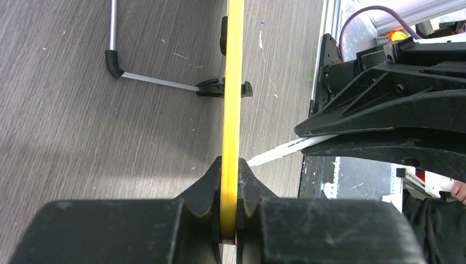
Q: If someone wants to set a spoon beside the white marker seen at (x=298, y=144) on the side opposite the gripper, which side, right or left, in the camera's view should they use?
A: Right
Q: Suppose you list the objects from nearest to farthest relative to the camera. Is the white marker seen at (x=298, y=144) listed earlier than the yellow strip seen at (x=230, y=148)?
A: No
